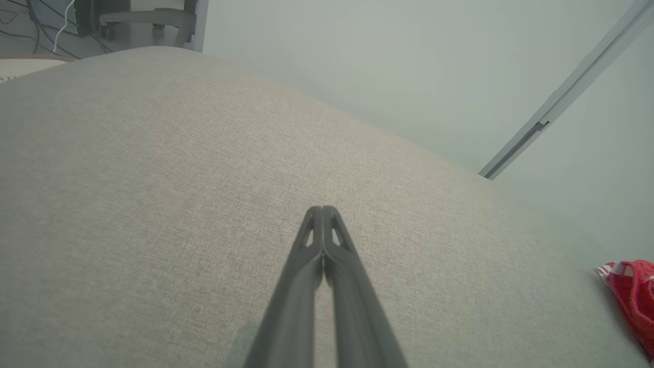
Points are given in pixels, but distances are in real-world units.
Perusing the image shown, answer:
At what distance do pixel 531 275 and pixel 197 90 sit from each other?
46.3 centimetres

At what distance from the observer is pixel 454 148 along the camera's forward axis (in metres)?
0.78

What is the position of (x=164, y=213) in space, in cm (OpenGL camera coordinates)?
(-11.4, -2.6, -18.0)

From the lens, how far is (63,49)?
927 millimetres

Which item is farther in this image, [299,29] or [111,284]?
[299,29]

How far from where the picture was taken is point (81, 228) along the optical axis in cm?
15.4

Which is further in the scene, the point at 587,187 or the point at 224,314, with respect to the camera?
the point at 587,187

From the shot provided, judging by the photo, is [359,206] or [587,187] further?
[587,187]

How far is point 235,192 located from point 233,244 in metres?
0.05

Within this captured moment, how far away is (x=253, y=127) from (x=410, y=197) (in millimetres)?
203

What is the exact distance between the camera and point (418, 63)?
25.50 inches

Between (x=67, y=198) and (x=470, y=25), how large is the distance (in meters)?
0.77

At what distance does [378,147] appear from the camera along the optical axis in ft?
1.25

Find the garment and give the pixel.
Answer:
[631, 291]

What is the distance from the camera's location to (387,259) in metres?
0.22

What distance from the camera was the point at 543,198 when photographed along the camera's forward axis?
2.777 ft

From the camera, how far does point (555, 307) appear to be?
26.4 cm

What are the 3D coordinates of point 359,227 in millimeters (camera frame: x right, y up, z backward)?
(33, -47, -236)
